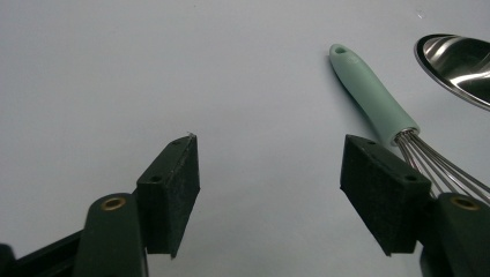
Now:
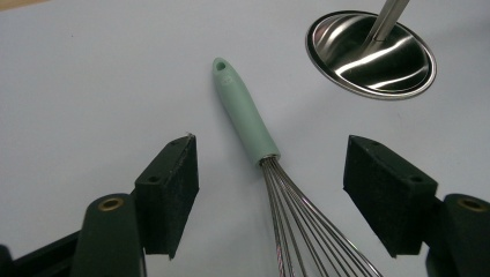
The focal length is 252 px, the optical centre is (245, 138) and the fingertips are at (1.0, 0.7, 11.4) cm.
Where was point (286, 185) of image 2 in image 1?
[431, 157]
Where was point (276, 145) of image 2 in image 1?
[413, 120]
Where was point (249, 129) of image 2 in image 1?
[380, 104]
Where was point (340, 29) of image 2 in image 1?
[448, 44]
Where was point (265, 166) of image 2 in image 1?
[402, 140]
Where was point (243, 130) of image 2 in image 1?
[372, 105]
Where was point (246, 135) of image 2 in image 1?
[377, 109]
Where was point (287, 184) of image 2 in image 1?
[432, 156]
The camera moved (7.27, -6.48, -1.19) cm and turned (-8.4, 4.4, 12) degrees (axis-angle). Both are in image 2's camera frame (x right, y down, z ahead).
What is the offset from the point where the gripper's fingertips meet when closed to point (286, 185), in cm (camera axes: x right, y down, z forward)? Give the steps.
In image 1: (431, 157)
Lens distortion: small
With the camera's turn undone = (431, 157) rotated by (8.4, -4.4, -12) degrees = (401, 85)
Disparity in x = 401 - 286 = 115 px
Pixels from centre = 401 - 245 = 156 px
Depth = (focal length * move right - pixels from centre * move ahead) / disparity = (252 * 7.27 - 156 * (-1.19)) / 115 = (1832.04 - (-185.64)) / 115 = 2017.68 / 115 = 17.5 cm
Right of the camera = (x - centre x) * depth / focal length = (286 - 245) * 17.5 / 252 = 2.8 cm
Down from the camera = (y - centre y) * depth / focal length = (185 - 138) * 17.5 / 252 = 3.3 cm
Offset = (right, down, depth) - fingertips = (2.8, 3.3, 17.5) - (1.0, 0.7, 11.4) = (1.8, 2.6, 6.1) cm
Between the fingers? no
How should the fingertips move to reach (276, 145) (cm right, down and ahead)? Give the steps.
In image 1: (413, 120)
Lens distortion: small
With the camera's turn undone = (413, 120) rotated by (8.4, -4.4, -12) degrees = (380, 52)
Disparity in x = 380 - 276 = 104 px
Pixels from centre = 380 - 245 = 135 px
Depth = (focal length * move right - pixels from centre * move ahead) / disparity = (252 * 7.27 - 135 * (-1.19)) / 104 = (1832.04 - (-160.65)) / 104 = 1992.69 / 104 = 19.2 cm
Right of the camera = (x - centre x) * depth / focal length = (276 - 245) * 19.2 / 252 = 2.4 cm
Down from the camera = (y - centre y) * depth / focal length = (145 - 138) * 19.2 / 252 = 0.5 cm
Offset = (right, down, depth) - fingertips = (2.4, 0.5, 19.2) - (1.0, 0.7, 11.4) = (1.4, -0.2, 7.8) cm
Between the fingers? no
